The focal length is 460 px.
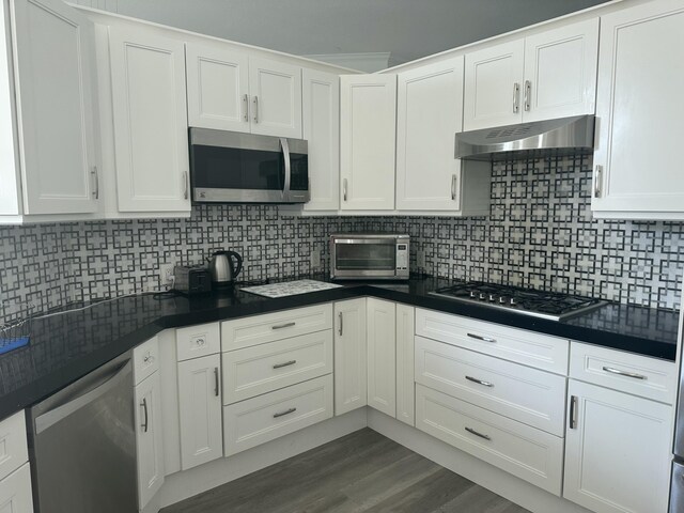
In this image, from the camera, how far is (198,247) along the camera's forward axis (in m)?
2.69

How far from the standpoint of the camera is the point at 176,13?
9.54ft

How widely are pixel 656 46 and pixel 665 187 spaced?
0.56 metres

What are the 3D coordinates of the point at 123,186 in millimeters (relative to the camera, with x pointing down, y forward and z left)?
(-330, 2154, 1030)

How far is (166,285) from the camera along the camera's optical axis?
258 cm

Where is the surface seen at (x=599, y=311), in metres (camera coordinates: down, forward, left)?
(0.25, 2.08, -1.17)

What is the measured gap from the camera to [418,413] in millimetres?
2543

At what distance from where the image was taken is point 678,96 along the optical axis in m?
1.76

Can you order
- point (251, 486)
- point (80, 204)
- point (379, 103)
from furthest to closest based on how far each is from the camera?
1. point (379, 103)
2. point (251, 486)
3. point (80, 204)

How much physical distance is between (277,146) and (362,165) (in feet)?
1.92

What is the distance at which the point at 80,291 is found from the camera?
7.65 feet

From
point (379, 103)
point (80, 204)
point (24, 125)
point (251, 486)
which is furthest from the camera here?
point (379, 103)

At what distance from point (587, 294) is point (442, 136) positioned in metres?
1.14

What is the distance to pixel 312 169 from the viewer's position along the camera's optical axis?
110 inches

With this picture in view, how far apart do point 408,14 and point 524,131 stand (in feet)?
4.40

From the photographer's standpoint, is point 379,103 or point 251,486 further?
point 379,103

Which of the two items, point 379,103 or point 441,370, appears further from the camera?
point 379,103

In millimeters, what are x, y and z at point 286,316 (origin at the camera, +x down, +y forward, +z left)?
(319, 2414, 291)

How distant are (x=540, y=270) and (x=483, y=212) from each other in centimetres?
47

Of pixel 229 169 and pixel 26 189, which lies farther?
pixel 229 169

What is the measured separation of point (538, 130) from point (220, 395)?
6.38 ft

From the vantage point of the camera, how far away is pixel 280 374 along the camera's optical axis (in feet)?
7.96

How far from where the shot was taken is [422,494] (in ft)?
7.48
